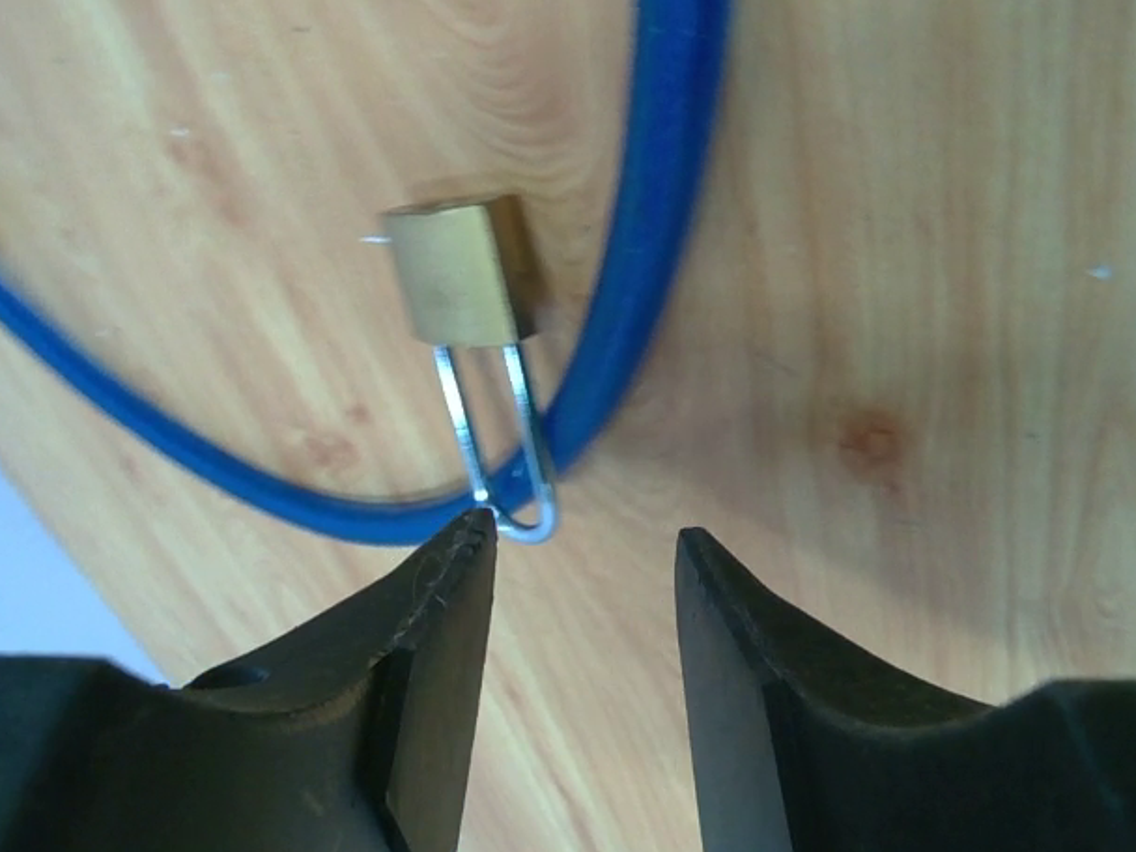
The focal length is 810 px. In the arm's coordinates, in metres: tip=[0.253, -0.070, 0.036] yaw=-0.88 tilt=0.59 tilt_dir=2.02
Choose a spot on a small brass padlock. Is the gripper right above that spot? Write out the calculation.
Small brass padlock: at (464, 266)
Going straight down, the gripper lands at: (655, 455)
Gap right in the image ≈ -0.031 m
Gap up in the image ≈ 0.041 m
Image right, in the arm's axes = (cos(yaw), sin(yaw)) = (cos(-0.88), sin(-0.88)) = (0.637, -0.771)
Image up, in the arm's axes = (-sin(yaw), cos(yaw)) = (0.771, 0.637)
Move = gap right × image right + gap up × image up = -0.031 × (0.637, -0.771) + 0.041 × (0.771, 0.637) = (0.012, 0.050) m
Target = tip + move = (0.253, -0.070) + (0.012, 0.050) = (0.265, -0.020) m
Length of the move = √(0.012² + 0.050²) = 0.051 m
Lined up (within 0.02 m)? 0.051 ≥ 0.02, so no
